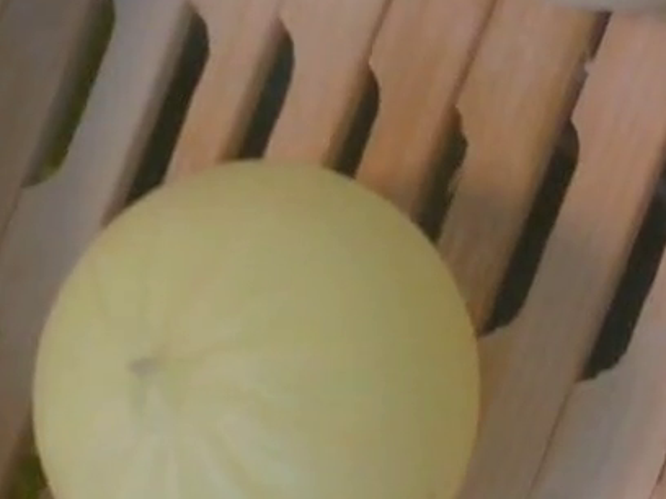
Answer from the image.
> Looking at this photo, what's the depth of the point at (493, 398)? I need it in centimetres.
19.1
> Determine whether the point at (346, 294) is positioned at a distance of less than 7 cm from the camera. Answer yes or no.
no
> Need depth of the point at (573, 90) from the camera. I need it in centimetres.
19.6
